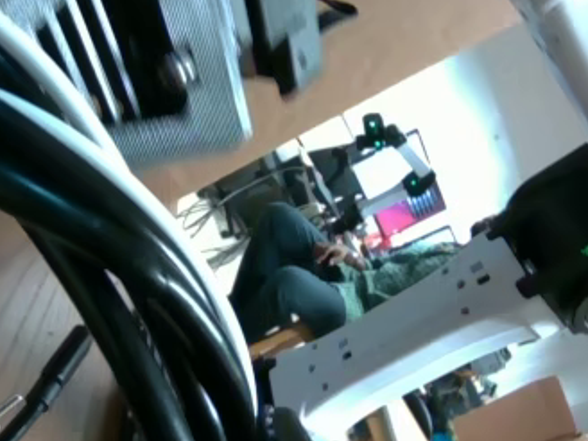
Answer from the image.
> What's the camera's distance to pixel <282, 332>, in meters? Number only.
1.89
> closer to camera: pixel <429, 0> or pixel <517, 416>?
pixel <429, 0>
> Tell me which of pixel <273, 174> and pixel <551, 429> is more distant from the lens.
pixel <551, 429>
